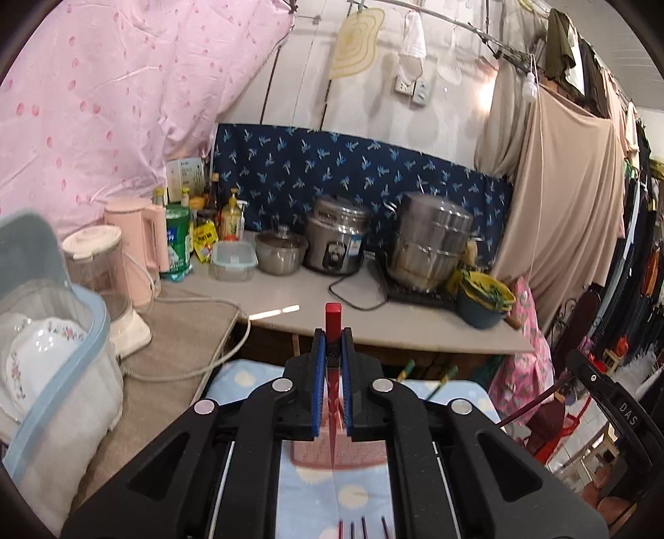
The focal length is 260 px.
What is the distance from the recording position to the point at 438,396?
1.736ft

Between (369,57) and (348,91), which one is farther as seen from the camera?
(348,91)

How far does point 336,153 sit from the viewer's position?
1.002 m

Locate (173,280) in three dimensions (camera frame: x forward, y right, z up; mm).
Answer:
(660, -478, -35)

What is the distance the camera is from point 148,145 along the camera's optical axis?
547mm

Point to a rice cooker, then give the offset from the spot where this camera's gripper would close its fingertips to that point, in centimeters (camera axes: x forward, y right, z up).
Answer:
(338, 236), offset (73.6, 2.1, 14.4)

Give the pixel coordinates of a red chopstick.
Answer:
(333, 319)

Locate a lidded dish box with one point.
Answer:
[50,373]

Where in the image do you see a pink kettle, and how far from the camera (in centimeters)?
[139, 245], 45.1 centimeters

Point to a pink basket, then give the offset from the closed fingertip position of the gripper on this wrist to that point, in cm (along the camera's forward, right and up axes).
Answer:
(357, 456), offset (19.5, 4.0, -26.6)

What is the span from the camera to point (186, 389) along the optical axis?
35.7 cm

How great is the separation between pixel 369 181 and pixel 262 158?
0.479 metres

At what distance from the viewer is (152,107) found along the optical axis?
0.483 metres

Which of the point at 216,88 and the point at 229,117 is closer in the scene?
the point at 216,88

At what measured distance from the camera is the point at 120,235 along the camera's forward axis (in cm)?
35.3

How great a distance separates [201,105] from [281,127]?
362 millimetres

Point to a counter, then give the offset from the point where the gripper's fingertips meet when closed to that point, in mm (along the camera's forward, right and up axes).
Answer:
(291, 299), offset (620, -124, -56)

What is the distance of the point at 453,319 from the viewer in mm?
839

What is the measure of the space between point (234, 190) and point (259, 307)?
503 mm

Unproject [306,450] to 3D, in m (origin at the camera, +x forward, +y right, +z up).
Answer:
(0.312, -0.039, -0.274)

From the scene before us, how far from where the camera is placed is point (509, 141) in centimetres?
92.1

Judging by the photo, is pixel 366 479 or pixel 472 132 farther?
pixel 472 132

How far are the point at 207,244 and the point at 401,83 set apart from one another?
109.7 centimetres
